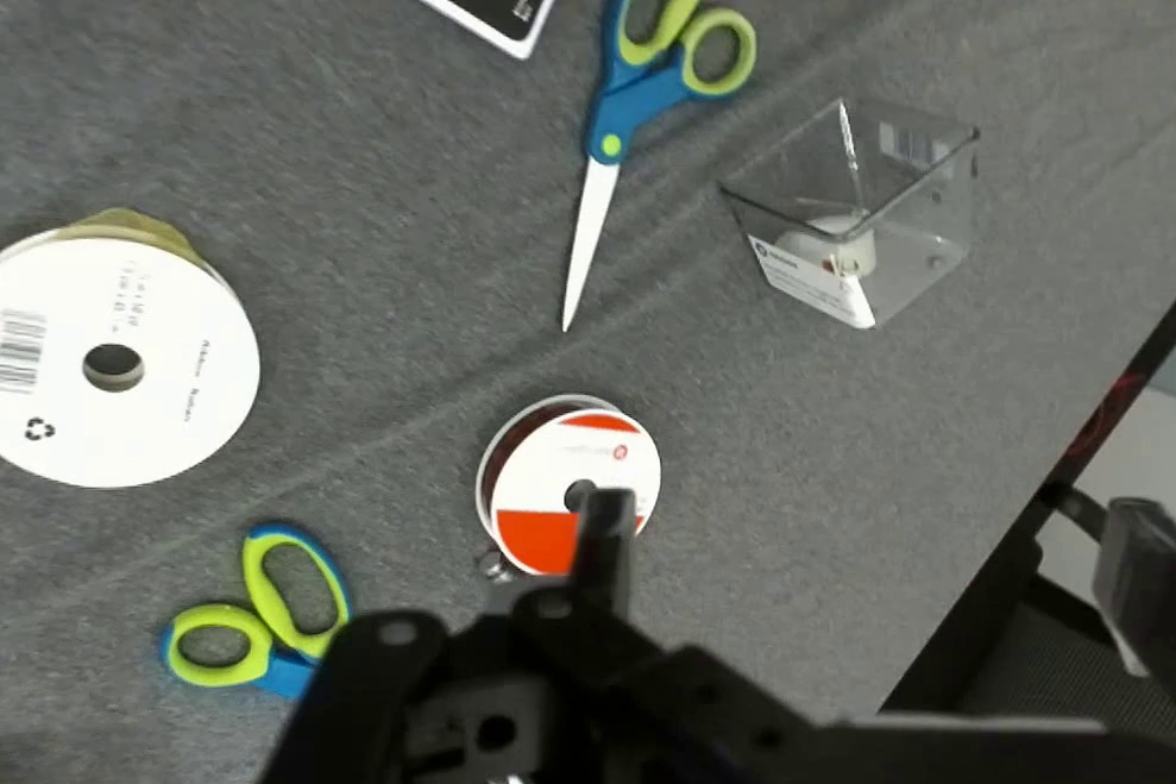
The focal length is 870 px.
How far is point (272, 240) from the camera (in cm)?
36.5
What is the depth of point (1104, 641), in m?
1.281
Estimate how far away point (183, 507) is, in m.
0.385
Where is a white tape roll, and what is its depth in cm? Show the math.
Location: (102, 334)
Edges: (64, 229), (134, 485)
Span in the image = √((134 − 64)² + (485 − 229)²) = 265 px
Real span ≈ 10.3 cm
Distance = focal length × real span / span in the image = 870 × 10.3 / 265 = 33.8 cm
